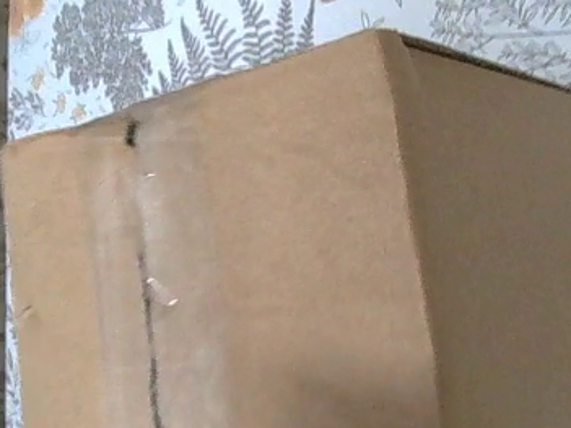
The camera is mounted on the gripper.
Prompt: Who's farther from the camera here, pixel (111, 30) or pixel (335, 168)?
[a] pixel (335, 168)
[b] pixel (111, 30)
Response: b

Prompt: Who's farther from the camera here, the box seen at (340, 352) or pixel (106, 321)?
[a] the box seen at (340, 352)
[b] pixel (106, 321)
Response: b

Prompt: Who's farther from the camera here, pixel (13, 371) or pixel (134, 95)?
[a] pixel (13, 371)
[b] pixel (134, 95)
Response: a

